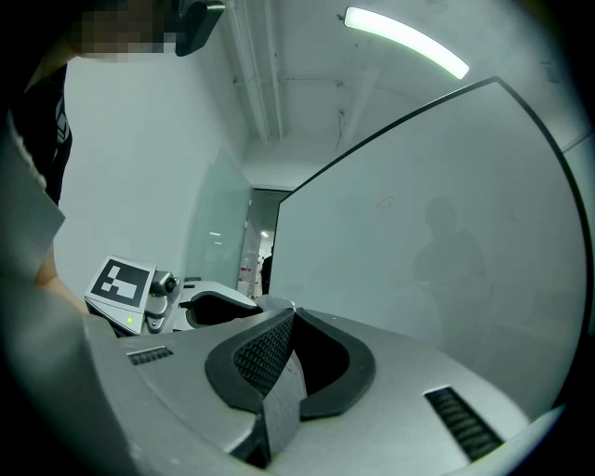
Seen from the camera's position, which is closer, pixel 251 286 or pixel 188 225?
pixel 188 225

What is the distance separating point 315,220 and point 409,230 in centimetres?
36.3

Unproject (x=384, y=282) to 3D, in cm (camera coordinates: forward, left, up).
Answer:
(29.3, -20.3, -10.9)

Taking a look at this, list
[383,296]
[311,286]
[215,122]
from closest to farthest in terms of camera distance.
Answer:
[383,296], [311,286], [215,122]

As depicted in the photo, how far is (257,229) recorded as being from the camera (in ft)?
7.974

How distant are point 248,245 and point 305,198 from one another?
5.892 ft

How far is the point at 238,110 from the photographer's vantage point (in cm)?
162.4

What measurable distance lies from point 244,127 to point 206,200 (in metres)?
1.641

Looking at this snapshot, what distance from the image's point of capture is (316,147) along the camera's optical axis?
7.248 feet

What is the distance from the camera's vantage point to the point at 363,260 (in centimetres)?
35.5

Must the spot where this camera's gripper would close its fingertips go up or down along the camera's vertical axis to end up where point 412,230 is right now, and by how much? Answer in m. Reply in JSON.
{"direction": "up", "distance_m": 0.066}

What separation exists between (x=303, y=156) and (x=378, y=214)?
220.9 cm

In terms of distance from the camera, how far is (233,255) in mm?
1634

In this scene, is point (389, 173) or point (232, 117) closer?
point (389, 173)

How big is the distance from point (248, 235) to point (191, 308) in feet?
7.022

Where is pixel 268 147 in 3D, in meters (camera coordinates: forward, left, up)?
(2.196, 0.527, 1.555)

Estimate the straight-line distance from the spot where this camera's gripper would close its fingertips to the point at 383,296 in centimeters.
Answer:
28.7

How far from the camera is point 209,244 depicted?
4.031ft

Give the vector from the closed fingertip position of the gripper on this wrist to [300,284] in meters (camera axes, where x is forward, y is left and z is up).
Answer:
(0.469, -0.017, -0.155)

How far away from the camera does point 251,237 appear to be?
226.8 cm

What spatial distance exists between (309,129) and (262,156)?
38.58 inches

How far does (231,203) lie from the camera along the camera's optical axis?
1.552 metres

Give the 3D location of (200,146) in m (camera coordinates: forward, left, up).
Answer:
(1.112, 0.995, 0.912)

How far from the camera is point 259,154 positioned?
214.7cm

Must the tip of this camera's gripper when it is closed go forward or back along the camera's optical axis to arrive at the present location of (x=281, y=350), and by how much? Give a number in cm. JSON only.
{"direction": "back", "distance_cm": 2.3}

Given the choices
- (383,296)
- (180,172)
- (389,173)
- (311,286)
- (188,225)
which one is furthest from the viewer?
(188,225)

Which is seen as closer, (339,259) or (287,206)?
(339,259)
